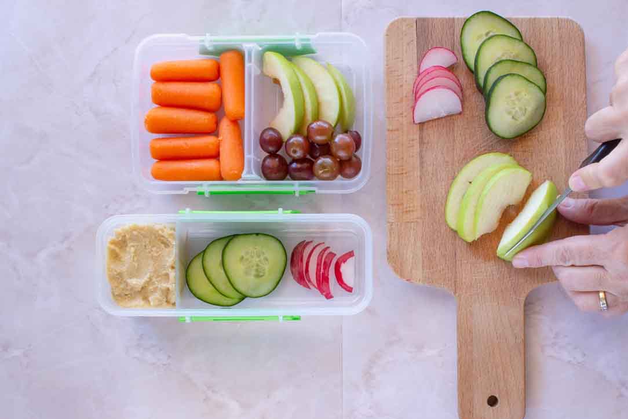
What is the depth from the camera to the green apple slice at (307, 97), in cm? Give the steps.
Edges: (295, 63), (303, 135)
Real size across the view: about 5.7 cm
Apparent size = sqrt((303 - 295)^2 + (135 - 63)^2) = 72 px
Focal length: about 910 px
Depth = focal length * real size / apparent size = 910 * 5.7 / 72 = 72.0 cm
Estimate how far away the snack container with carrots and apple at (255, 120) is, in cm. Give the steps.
Edges: (130, 112), (373, 112)
Real size across the view: about 19.6 cm
Apparent size = 373 - 130 = 243 px
Depth = focal length * real size / apparent size = 910 * 19.6 / 243 = 73.4 cm
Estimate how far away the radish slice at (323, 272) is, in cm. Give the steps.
Edges: (328, 246), (324, 297)
Real size across the view: about 4.2 cm
Apparent size = sqrt((328 - 324)^2 + (297 - 246)^2) = 51 px
Depth = focal length * real size / apparent size = 910 * 4.2 / 51 = 74.9 cm
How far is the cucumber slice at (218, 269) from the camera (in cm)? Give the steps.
Edges: (226, 236), (238, 301)
Real size across the view: about 5.3 cm
Apparent size = sqrt((238 - 226)^2 + (301 - 236)^2) = 66 px
Depth = focal length * real size / apparent size = 910 * 5.3 / 66 = 73.1 cm
